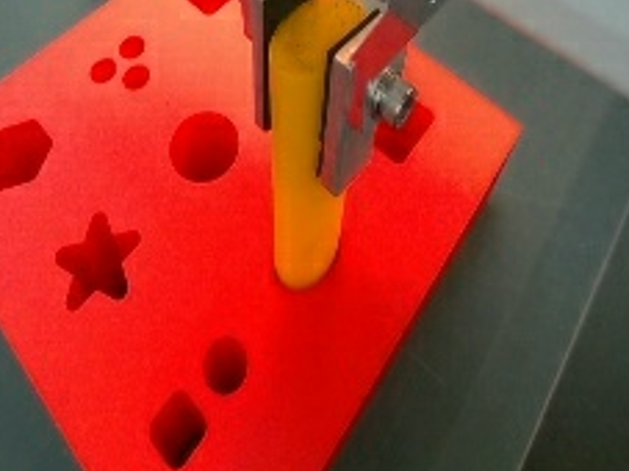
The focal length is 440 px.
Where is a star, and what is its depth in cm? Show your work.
Position in the image: (95, 264)
Endpoints: (61, 267), (131, 251)
Apparent span = sqrt((131 - 61)^2 + (267 - 251)^2) = 72 px
Actual span: about 3.2 cm
Depth = focal length * actual span / apparent span = 440 * 3.2 / 72 = 19.6 cm
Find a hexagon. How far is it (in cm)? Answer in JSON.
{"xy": [15, 156], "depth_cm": 23.5}
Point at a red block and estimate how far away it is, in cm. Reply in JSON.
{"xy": [128, 272], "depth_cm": 19.0}
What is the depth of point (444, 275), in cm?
24.5
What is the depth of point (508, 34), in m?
0.33
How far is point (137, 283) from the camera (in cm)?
18.8
